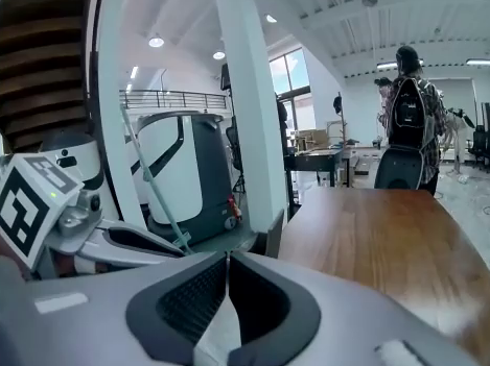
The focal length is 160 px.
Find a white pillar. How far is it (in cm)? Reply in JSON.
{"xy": [254, 108], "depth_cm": 97.9}
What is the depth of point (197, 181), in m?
1.154
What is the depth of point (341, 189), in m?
0.723
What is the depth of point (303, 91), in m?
5.472
